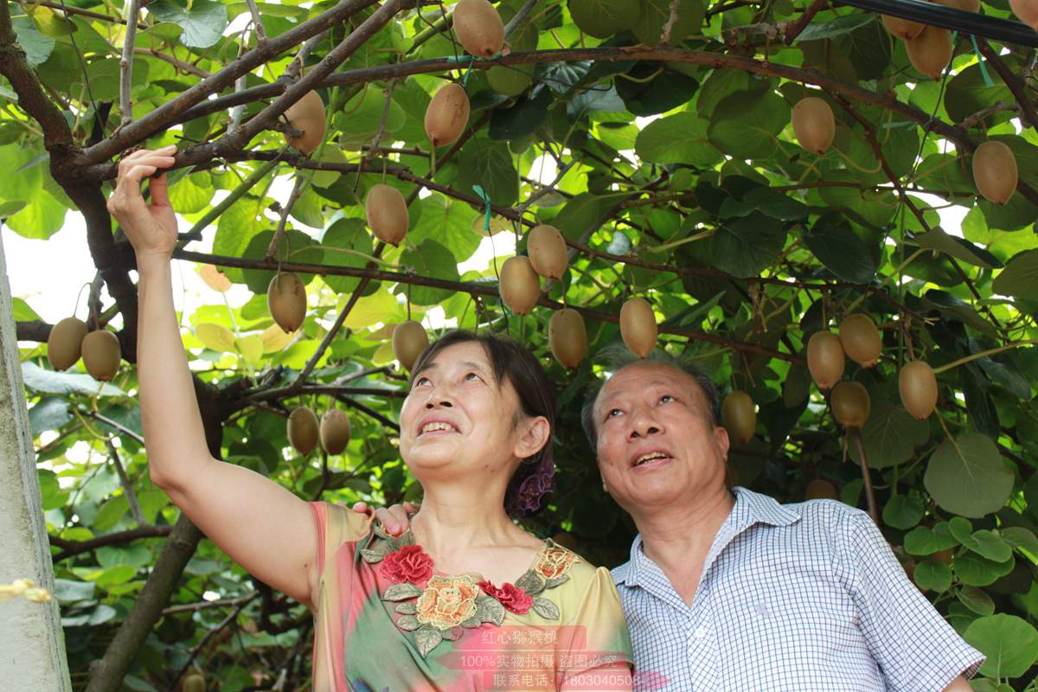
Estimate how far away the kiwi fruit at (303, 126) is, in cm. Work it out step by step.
Edge pixels: (308, 92), (308, 155)
Actual size ≈ 8.0 cm
Apparent size = 155 - 92 = 63 px
Focal length ≈ 1160 px
Distance from the camera = focal length * actual size / apparent size = 1160 * 8.0 / 63 = 147.3 cm
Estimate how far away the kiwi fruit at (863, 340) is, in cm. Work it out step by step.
Edge pixels: (861, 314), (861, 366)
Actual size ≈ 8.4 cm
Apparent size = 366 - 314 = 52 px
Distance from the camera = focal length * actual size / apparent size = 1160 * 8.4 / 52 = 187.4 cm
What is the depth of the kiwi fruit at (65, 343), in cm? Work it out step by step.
Edge pixels: (72, 316), (58, 371)
Actual size ≈ 8.9 cm
Apparent size = sqrt((72 - 58)^2 + (371 - 316)^2) = 57 px
Distance from the camera = focal length * actual size / apparent size = 1160 * 8.9 / 57 = 181.1 cm
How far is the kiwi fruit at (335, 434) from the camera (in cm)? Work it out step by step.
Edge pixels: (334, 408), (334, 455)
Actual size ≈ 9.0 cm
Apparent size = 455 - 408 = 47 px
Distance from the camera = focal length * actual size / apparent size = 1160 * 9.0 / 47 = 222.1 cm
